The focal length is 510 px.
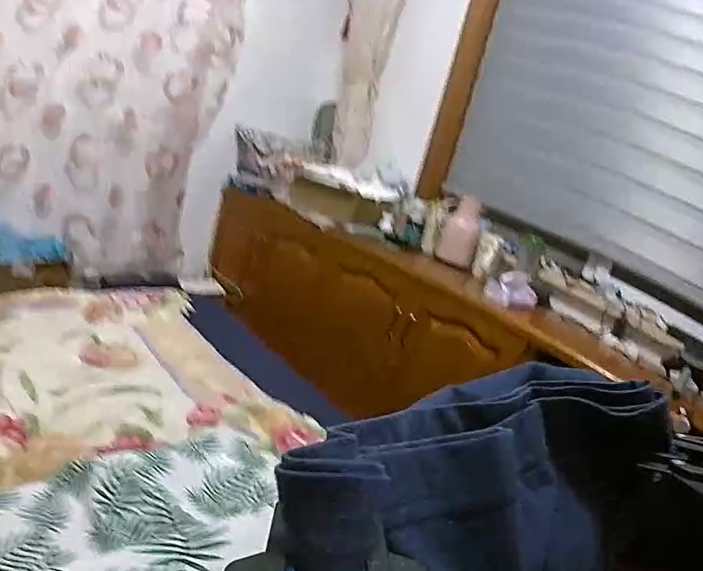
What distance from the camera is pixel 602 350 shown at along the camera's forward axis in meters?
1.40

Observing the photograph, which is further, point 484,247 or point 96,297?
point 484,247

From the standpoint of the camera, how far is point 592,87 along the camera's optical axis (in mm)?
1581

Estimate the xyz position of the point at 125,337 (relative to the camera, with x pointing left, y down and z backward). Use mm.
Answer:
(526, 106, -1105)

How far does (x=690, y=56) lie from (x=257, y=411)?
1733mm

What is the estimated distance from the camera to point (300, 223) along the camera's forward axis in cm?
189.2

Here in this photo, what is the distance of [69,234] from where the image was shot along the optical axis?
5.779ft

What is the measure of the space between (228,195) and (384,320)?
1.03 m

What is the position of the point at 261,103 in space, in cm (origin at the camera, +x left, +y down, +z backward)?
(38.7, -83.7, -219.4)

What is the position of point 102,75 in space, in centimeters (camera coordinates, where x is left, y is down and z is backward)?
(89.5, -83.6, -164.6)

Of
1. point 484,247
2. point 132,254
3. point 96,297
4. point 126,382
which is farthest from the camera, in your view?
point 132,254

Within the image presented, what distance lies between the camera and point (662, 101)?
140.6 cm

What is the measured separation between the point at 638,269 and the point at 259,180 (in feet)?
4.90

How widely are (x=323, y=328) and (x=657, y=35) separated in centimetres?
162.0

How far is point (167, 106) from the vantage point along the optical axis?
73.37 inches

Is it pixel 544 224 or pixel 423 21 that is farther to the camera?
pixel 423 21

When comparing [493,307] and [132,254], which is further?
[132,254]

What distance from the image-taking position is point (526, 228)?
178.7 cm

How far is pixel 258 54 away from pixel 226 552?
2174mm

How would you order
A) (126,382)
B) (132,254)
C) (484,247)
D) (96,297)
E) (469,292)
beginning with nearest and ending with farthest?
(126,382), (96,297), (469,292), (484,247), (132,254)

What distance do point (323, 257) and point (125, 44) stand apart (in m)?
1.13

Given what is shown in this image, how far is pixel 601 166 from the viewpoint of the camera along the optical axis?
1.58 meters

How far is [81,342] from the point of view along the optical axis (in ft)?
3.36
